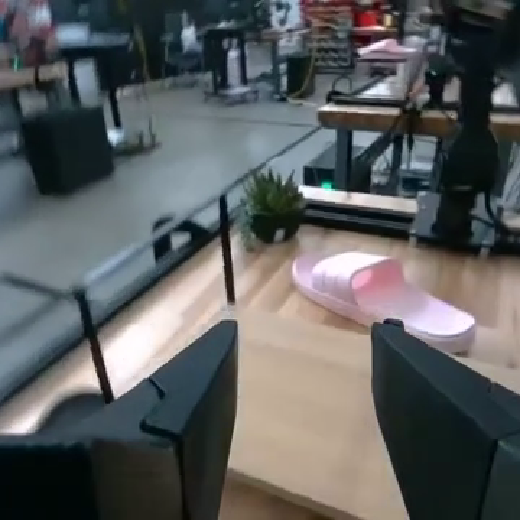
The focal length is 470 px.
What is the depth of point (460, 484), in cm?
6.6
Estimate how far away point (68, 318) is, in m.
2.21
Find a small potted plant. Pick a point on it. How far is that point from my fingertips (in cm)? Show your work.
Where the fingertips would meet: pixel (312, 345), depth ≈ 11.0 cm
Small potted plant: pixel (273, 214), depth ≈ 75.2 cm
Ahead = object depth - fingertip depth = 75.2 - 11.0 = 64.2 cm
Right of the fingertips ≈ -0.2 cm
Down from the fingertips ≈ -9.8 cm
Distance = sqrt(ahead^2 + right^2 + down^2) = sqrt(64.2^2 + (-0.2)^2 + (-9.8)^2) = 64.9 cm
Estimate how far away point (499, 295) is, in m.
0.63
